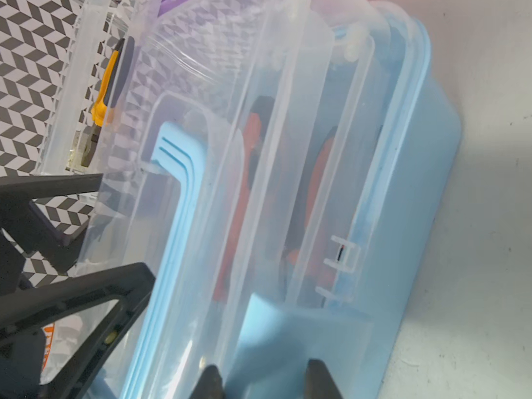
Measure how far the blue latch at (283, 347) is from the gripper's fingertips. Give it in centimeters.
1.8

